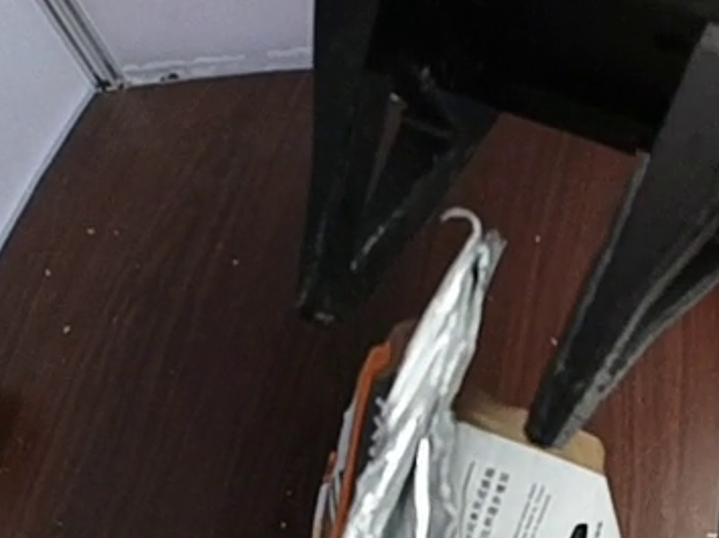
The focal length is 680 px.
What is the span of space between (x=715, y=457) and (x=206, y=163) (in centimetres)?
51.6

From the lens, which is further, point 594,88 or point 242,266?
point 242,266

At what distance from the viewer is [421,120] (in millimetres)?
166

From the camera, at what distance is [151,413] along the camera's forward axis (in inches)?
19.88

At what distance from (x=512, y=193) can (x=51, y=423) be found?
424mm

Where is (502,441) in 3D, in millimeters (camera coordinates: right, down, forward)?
(43, 51, 196)

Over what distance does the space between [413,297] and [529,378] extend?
10.8cm

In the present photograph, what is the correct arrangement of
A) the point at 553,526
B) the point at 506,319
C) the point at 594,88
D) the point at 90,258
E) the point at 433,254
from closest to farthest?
the point at 594,88
the point at 553,526
the point at 506,319
the point at 433,254
the point at 90,258

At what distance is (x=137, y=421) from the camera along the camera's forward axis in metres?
0.51

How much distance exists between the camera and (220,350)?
0.52m

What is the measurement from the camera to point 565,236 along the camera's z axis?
0.50m

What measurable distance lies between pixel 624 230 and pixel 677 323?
369 millimetres

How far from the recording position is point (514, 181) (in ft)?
1.77

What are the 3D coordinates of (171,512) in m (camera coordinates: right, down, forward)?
(-0.136, 0.168, 0.452)

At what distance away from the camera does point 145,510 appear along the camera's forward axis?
0.46m

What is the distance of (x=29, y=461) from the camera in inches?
20.22

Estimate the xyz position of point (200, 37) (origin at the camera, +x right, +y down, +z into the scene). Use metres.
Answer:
(-0.192, -0.280, 0.782)

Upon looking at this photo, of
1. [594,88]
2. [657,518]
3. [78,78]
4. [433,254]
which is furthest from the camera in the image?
[78,78]

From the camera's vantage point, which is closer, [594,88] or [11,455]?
[594,88]

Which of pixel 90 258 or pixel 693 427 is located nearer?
pixel 693 427

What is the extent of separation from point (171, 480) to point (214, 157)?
32.3cm

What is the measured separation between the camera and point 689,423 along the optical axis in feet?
1.27

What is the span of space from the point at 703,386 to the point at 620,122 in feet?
1.04
